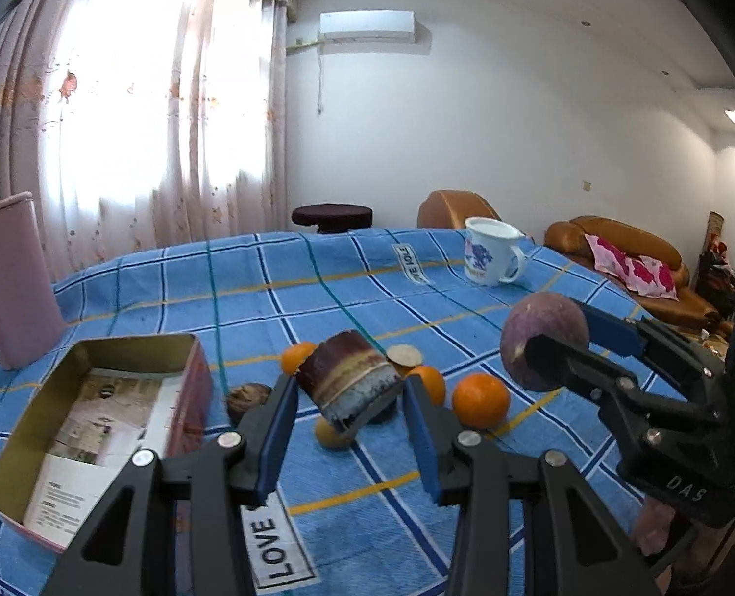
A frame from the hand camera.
Of the point at (321, 368) and the point at (478, 320), the more remote from the camera is the point at (478, 320).
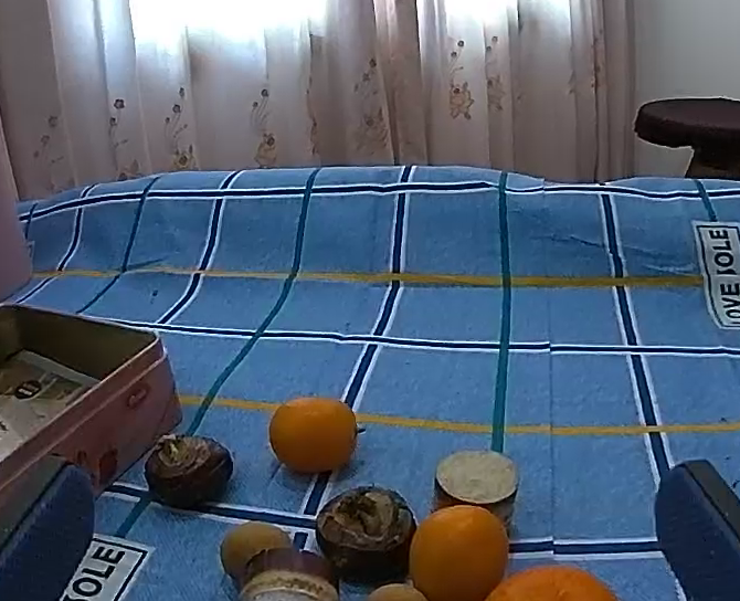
Of the point at (731, 308) and the point at (633, 450), the more remote from the camera is the point at (731, 308).
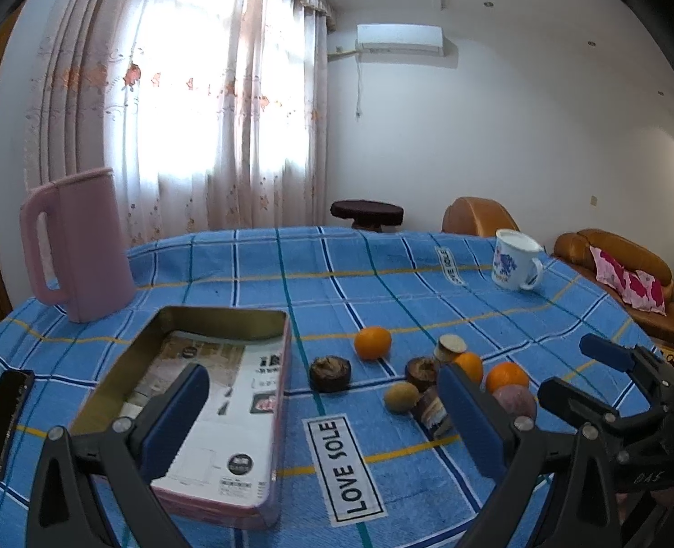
Of the point at (355, 435) and the point at (371, 333), the more remote from the camera is the point at (371, 333).
